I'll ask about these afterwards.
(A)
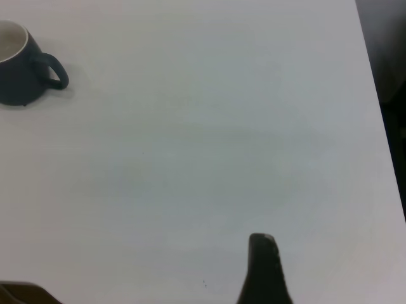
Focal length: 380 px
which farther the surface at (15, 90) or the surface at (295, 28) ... The surface at (295, 28).
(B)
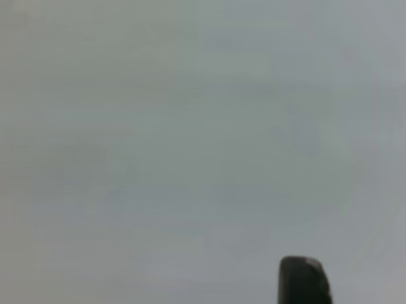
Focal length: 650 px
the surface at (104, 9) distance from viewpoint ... 572 mm.
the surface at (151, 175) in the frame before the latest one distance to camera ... 513 mm.
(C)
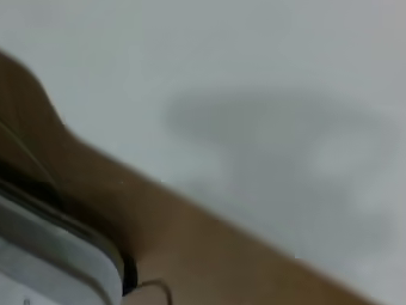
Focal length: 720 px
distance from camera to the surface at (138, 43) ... 468 mm.
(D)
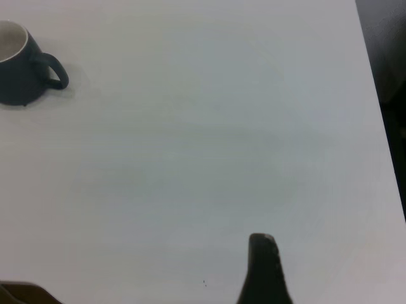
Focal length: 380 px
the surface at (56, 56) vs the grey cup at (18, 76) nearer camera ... The grey cup at (18, 76).
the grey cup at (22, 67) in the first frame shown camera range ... 491 mm.
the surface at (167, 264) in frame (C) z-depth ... 1387 mm.
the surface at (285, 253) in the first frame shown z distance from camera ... 471 mm.
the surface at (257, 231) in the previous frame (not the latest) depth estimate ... 489 mm.
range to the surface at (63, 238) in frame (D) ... 473 mm.
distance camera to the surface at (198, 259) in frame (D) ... 466 mm.
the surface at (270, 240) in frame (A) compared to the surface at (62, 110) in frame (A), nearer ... The surface at (270, 240) in frame (A).
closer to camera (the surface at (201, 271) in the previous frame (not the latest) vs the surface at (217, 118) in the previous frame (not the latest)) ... The surface at (217, 118) in the previous frame (not the latest).
